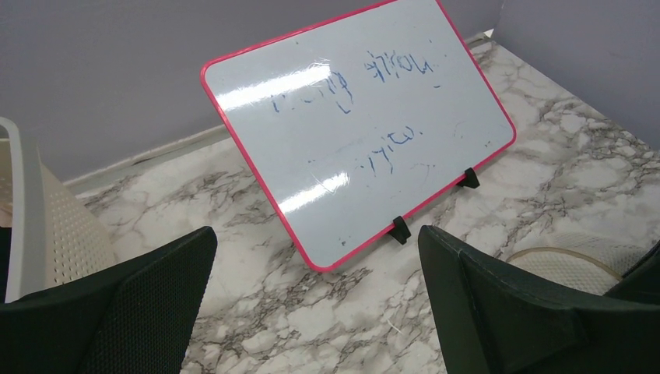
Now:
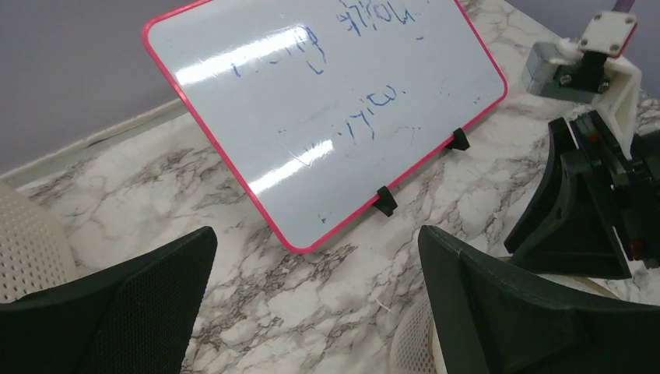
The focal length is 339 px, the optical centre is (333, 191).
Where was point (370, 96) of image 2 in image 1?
[390, 134]
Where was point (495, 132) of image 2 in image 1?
[504, 173]
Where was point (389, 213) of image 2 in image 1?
[403, 242]
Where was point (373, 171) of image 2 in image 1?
[390, 202]
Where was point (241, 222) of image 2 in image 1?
[267, 241]
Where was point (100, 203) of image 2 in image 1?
[141, 215]
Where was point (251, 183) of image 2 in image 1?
[280, 203]
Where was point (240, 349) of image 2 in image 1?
[260, 357]
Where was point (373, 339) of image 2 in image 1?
[384, 357]
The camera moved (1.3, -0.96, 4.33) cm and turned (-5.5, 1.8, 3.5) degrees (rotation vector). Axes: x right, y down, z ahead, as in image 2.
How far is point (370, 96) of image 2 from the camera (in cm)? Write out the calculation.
In image 1: (390, 134)
Lens distortion: small
Corrected for the turn = (390, 134) rotated by (5.5, -1.8, -3.5) degrees = (376, 97)
Parallax in x = 376 - 370 = 6 px, too small to triangulate
Depth by eye: about 42.7 cm
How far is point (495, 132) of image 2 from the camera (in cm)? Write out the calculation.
In image 1: (504, 173)
Lens distortion: small
Corrected for the turn = (504, 173) rotated by (5.5, -1.8, -3.5) degrees = (490, 131)
Parallax in x = 490 - 495 = -5 px, too small to triangulate
Depth by eye: about 50.8 cm
